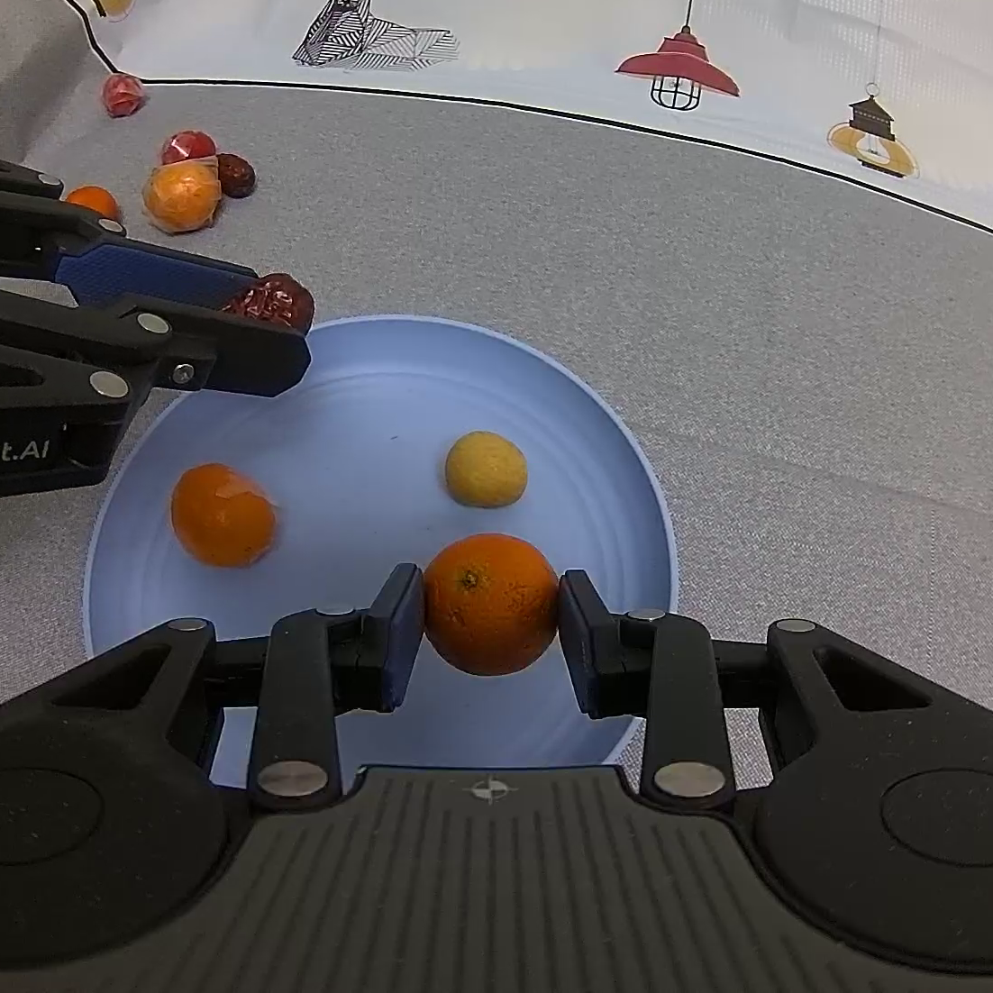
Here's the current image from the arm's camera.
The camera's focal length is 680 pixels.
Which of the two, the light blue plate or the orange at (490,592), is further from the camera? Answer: The light blue plate.
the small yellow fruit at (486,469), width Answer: 0.028 meters.
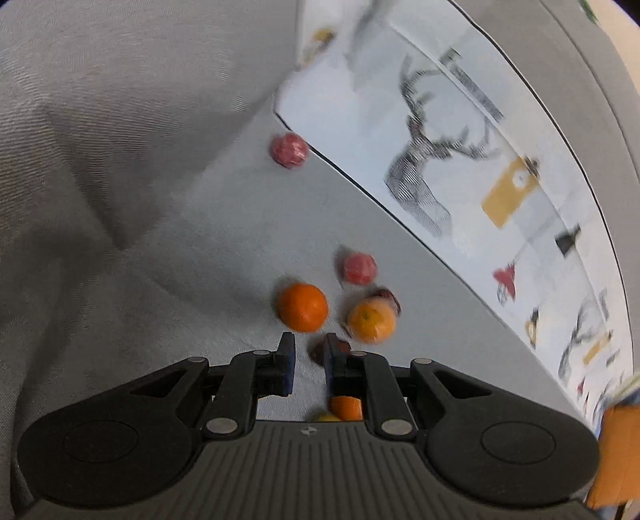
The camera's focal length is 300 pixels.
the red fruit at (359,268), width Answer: 0.031 meters.
